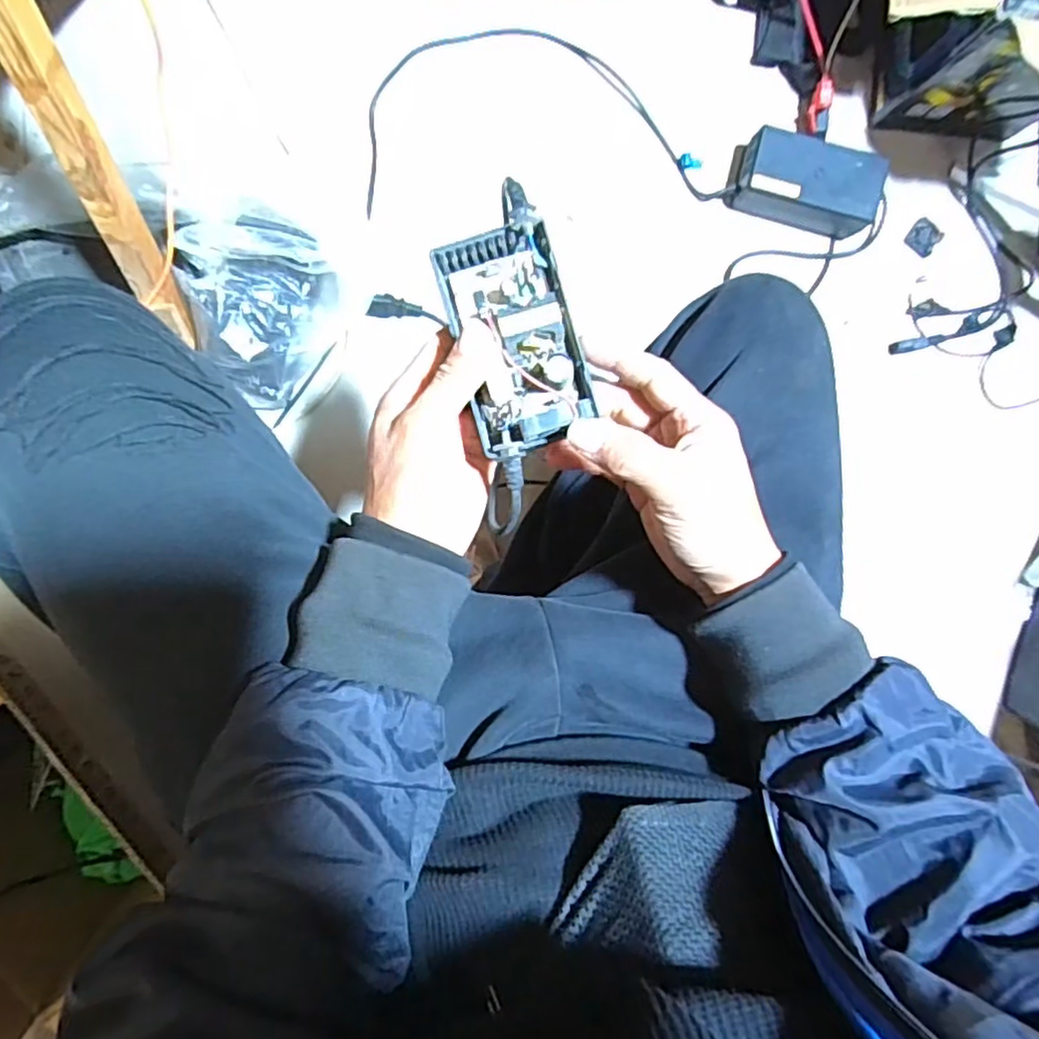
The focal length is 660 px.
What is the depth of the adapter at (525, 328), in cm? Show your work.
Opposite edges: (505, 179), (574, 422)
Real size: about 14.3 cm
Size in the image = sqrt((574 - 505)^2 + (422 - 179)^2) = 253 px
Distance from the camera = focal length * real size / size in the image = 660 * 14.3 / 253 = 37.3 cm
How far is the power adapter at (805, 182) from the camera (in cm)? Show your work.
Opposite edges: (731, 161), (880, 203)
Real size: about 18.9 cm
Size in the image = sqrt((880 - 731)^2 + (203 - 161)^2) = 155 px
Distance from the camera = focal length * real size / size in the image = 660 * 18.9 / 155 = 80.5 cm
